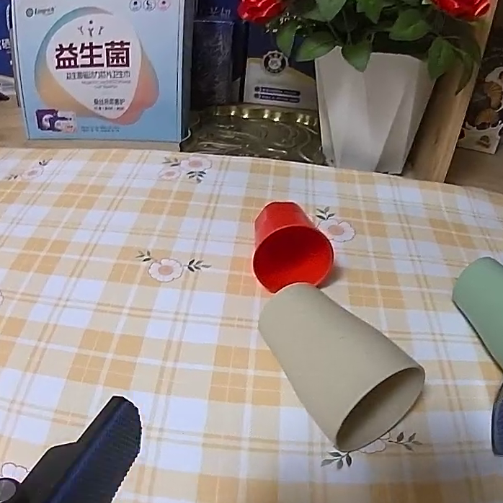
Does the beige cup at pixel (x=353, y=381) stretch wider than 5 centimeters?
Yes
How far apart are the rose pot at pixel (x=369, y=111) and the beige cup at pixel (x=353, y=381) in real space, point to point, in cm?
38.1 centimeters
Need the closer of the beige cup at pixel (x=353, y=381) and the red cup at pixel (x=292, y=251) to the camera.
The beige cup
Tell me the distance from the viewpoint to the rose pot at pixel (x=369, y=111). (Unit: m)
0.516 meters
